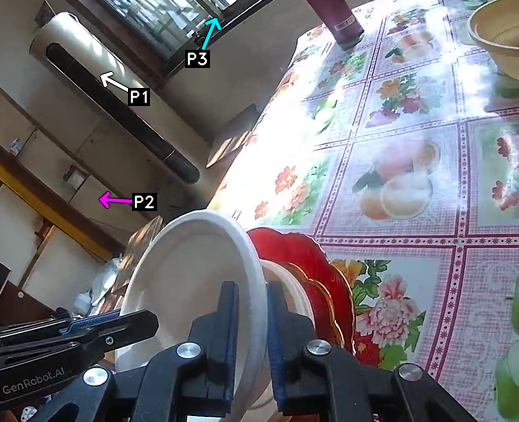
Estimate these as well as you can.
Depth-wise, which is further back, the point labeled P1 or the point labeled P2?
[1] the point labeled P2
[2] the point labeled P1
[1] the point labeled P2
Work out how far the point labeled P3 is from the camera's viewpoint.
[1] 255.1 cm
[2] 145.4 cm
[2] 145.4 cm
